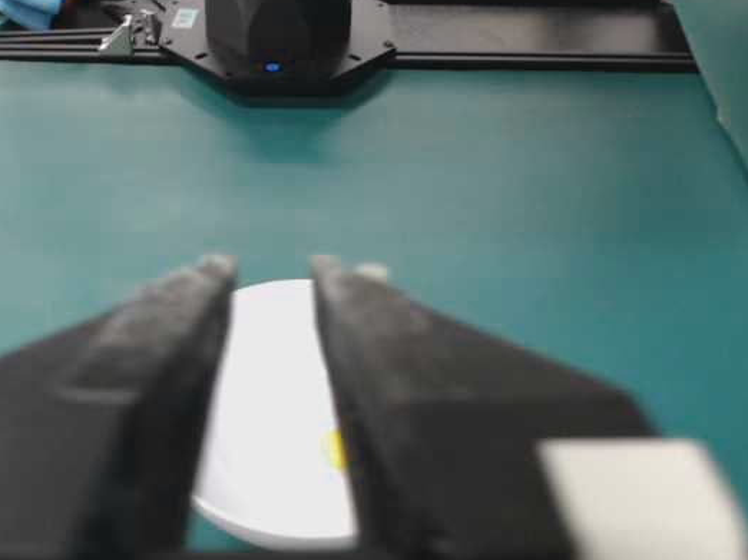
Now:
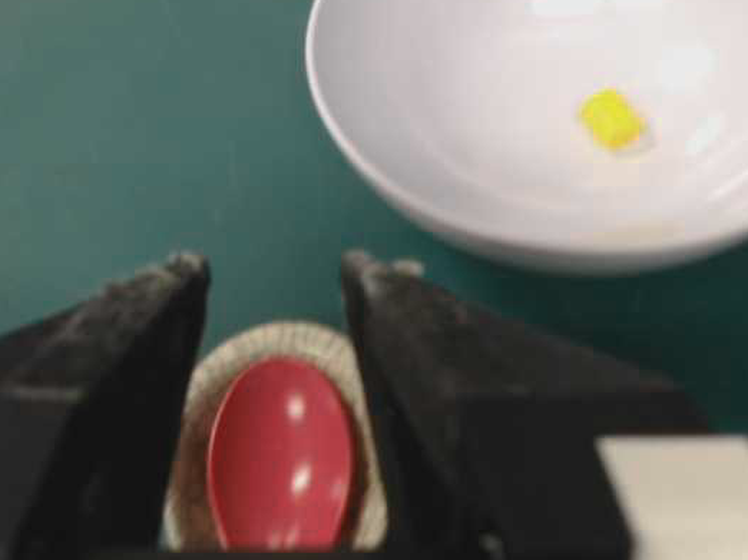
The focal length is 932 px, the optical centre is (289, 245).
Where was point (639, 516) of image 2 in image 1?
on the gripper
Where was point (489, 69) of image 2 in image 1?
[260, 412]
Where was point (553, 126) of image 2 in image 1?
[297, 455]
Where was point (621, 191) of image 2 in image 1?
[332, 504]
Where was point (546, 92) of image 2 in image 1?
[295, 431]
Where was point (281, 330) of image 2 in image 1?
out of view
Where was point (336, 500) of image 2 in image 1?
out of view
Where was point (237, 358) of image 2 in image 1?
out of view
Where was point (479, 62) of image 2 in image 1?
[254, 406]
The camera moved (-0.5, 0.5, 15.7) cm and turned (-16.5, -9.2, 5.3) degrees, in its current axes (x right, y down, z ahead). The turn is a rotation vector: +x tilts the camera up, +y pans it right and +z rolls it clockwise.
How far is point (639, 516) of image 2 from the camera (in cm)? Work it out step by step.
In image 1: it moves with the camera, so can't triangulate
Depth ≈ 7.4 cm
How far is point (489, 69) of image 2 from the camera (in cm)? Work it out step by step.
In image 1: (260, 412)
Lens distortion: small
Corrected for the turn = (260, 412) rotated by (16.5, 9.2, -5.3) degrees = (414, 136)
Shift in x = 414 - 489 = -75 px
Pixels from centre = 414 - 289 = 125 px
Depth = (focal length * move right - pixels from centre * move ahead) / shift = (932 * (-0.5) - 125 * 15.7) / (-75) = (-466 - 1962.5) / (-75) = -2428.5 / (-75) = 32.4 cm
